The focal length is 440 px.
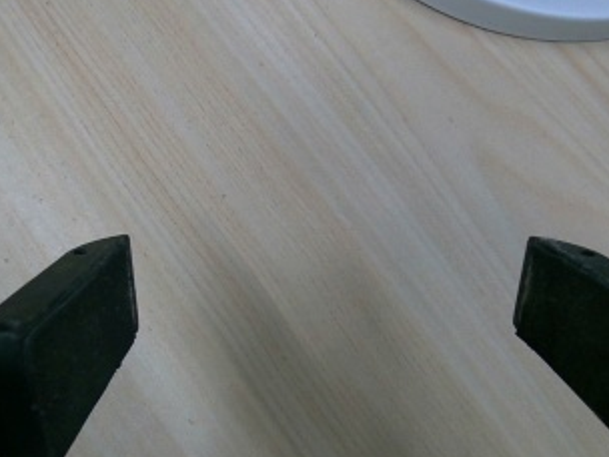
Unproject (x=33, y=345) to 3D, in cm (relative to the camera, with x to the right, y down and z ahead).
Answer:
(-3.7, 1.6, 5.7)

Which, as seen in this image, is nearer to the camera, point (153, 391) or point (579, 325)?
point (579, 325)

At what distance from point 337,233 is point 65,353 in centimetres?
9.2

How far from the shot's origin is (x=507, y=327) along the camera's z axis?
14.3 cm

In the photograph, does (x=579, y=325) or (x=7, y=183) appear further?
(x=7, y=183)

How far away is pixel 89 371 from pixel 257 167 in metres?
0.09

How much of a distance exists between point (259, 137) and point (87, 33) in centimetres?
6.9

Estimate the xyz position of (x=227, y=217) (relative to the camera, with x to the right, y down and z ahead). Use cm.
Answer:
(-2.5, -0.4, 13.9)

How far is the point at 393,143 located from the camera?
0.485 ft

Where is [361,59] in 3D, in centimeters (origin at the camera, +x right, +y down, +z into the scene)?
(2.0, -5.9, 15.1)

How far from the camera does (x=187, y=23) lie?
147 millimetres

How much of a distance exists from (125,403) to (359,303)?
78mm

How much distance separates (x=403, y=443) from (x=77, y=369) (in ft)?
0.34

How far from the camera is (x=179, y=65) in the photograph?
145 millimetres

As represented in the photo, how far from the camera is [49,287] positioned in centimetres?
6.8

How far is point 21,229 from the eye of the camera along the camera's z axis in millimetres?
133

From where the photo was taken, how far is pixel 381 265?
142 mm

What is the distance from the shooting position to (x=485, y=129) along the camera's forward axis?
0.15 meters

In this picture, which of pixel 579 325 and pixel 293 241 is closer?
pixel 579 325

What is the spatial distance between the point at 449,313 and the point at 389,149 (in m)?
0.06

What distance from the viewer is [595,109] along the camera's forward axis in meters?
0.16
